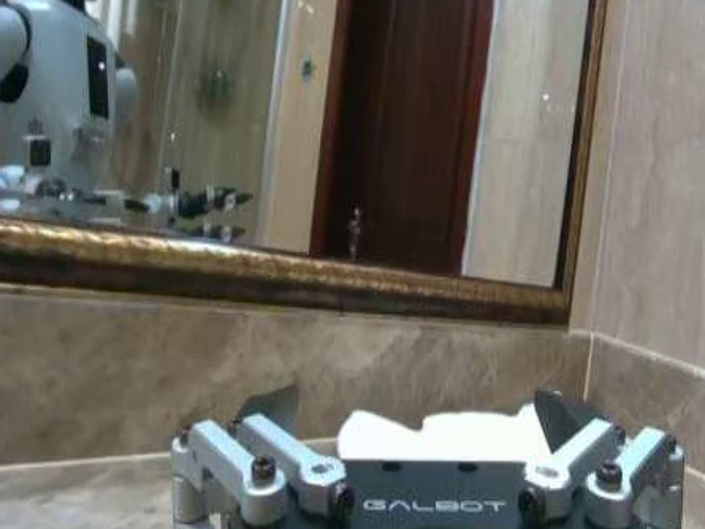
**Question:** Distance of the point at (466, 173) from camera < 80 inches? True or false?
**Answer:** true

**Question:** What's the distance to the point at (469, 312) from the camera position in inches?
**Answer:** about 30.4 inches

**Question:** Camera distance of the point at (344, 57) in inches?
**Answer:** about 66.7 inches

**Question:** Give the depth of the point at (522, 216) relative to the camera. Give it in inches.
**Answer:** about 43.4 inches

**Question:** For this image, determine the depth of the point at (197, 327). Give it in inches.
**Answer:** about 22.5 inches

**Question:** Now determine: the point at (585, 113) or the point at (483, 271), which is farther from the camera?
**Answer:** the point at (483, 271)

